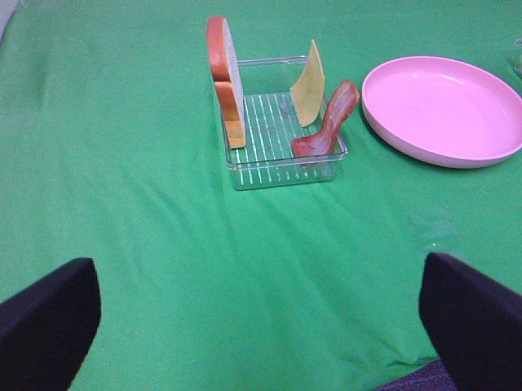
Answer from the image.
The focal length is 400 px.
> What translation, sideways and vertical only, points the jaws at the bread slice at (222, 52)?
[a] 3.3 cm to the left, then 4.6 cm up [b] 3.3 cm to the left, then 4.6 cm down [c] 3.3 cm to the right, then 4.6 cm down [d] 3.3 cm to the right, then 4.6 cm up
a
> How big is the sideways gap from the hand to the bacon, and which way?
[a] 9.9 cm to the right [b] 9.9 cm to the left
a
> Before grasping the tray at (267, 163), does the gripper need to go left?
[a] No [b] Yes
a
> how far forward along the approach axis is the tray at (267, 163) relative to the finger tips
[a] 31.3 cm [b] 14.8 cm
a
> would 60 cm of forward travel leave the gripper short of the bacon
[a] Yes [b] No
b
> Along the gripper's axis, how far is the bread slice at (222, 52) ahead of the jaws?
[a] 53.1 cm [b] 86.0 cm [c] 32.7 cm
c
